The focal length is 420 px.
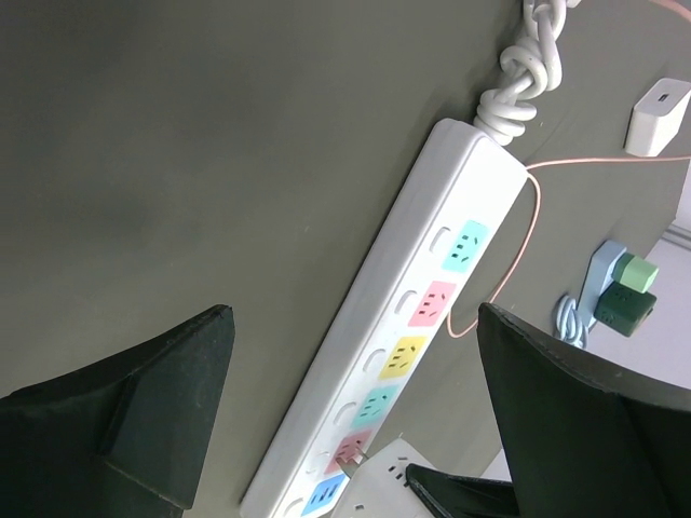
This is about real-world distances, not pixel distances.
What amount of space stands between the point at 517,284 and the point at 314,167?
0.325 meters

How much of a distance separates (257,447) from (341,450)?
0.057 meters

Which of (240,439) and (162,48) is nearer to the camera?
(162,48)

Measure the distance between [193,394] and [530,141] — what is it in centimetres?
29.2

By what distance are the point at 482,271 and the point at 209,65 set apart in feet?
0.947

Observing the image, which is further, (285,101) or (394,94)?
(394,94)

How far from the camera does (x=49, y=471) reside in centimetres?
6.2

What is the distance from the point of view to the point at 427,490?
9.76 inches

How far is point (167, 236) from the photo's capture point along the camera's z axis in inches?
6.44

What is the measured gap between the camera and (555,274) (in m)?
0.515

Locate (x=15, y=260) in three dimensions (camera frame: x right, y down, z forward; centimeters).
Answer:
(-10.8, 0.0, 13.4)

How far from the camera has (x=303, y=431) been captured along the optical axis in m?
0.260

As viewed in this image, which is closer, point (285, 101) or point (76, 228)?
point (76, 228)

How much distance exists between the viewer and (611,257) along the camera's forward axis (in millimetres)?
578

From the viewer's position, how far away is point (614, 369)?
0.287ft

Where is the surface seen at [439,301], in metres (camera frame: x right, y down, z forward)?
(0.058, 0.027, 0.275)

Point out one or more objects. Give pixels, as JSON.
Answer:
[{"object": "pink cable", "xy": [522, 251]}]

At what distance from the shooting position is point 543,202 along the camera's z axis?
381 millimetres
